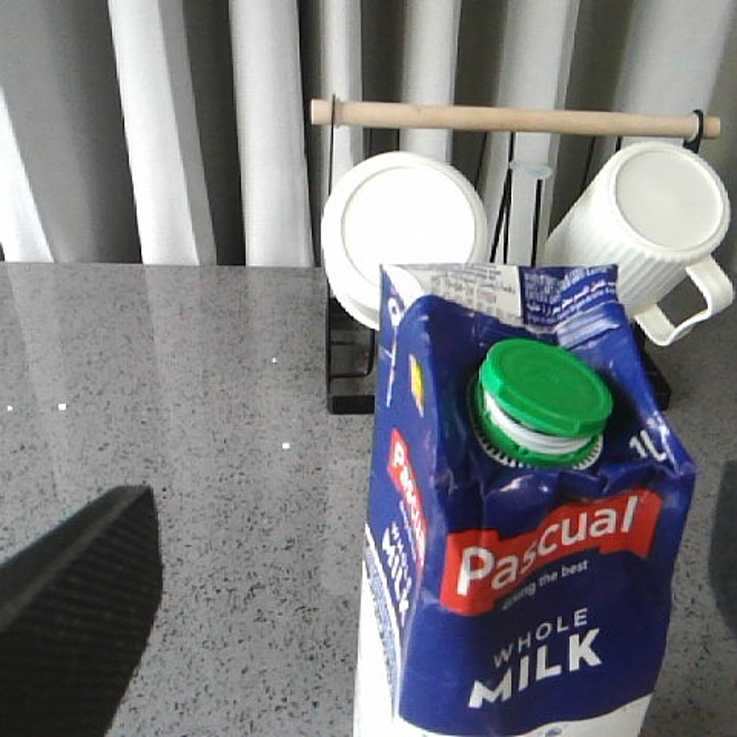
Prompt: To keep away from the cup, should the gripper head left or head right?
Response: Left

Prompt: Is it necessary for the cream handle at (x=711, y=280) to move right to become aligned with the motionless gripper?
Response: No

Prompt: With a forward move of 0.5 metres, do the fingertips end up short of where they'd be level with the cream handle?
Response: No

